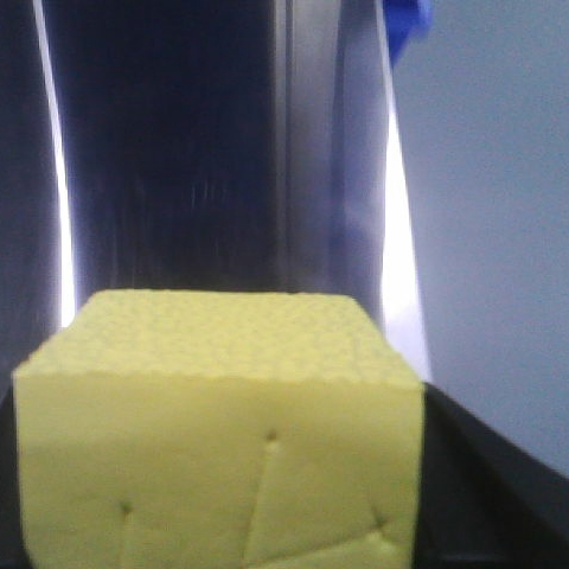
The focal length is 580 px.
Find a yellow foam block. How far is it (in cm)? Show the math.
Pixel: (204, 429)
Endpoints: (18, 429), (421, 429)
Apparent size = 421 - 18 = 403 px
Real size ≈ 5.2 cm
Depth = focal length × real size / apparent size = 580 × 5.2 / 403 = 7.5 cm
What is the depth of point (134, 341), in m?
0.086
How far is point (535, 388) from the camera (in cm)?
99.1
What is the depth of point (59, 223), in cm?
27.6
